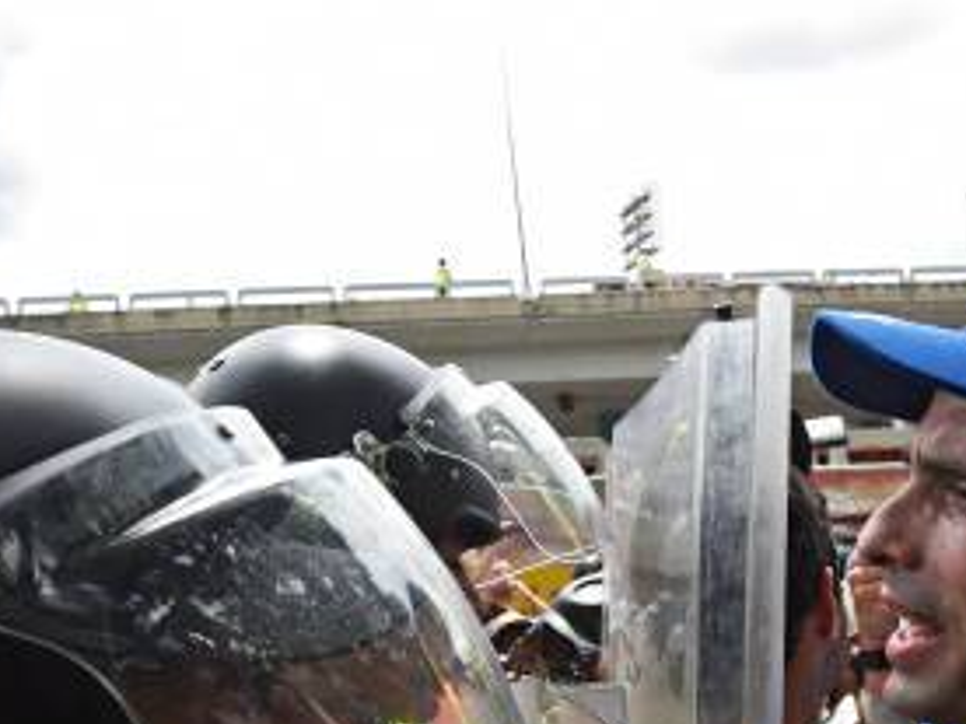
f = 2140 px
Question: Please report the distance between the lens and the clear face shield at (208, 662). No need to be exact.
Answer: Estimated at 0.8 metres.

Question: what is distance of the black riot helmet at (358, 421) to the camera
No need to be exact.
Answer: Maybe 1.7 metres.

